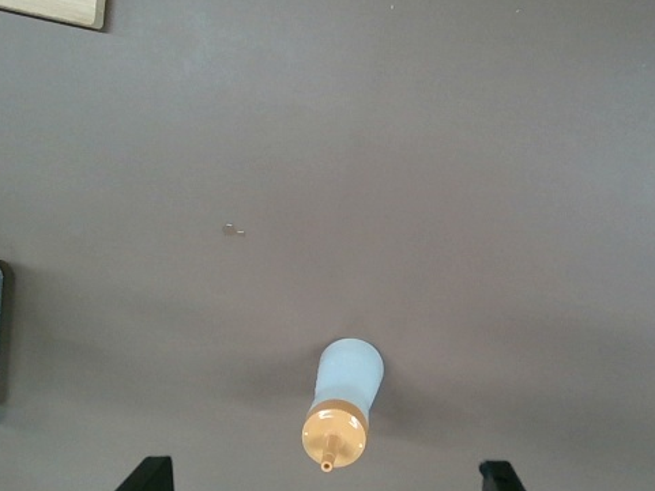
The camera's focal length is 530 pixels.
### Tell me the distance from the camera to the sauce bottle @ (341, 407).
0.426 m.

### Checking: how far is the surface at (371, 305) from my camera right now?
0.563 m.

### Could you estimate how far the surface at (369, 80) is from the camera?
0.529 m.

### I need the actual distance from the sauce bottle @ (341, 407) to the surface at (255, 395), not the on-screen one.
0.198 m.

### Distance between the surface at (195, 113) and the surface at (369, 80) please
0.181 m.

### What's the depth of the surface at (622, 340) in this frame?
0.531 m.

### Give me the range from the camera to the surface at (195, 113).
0.558 m.

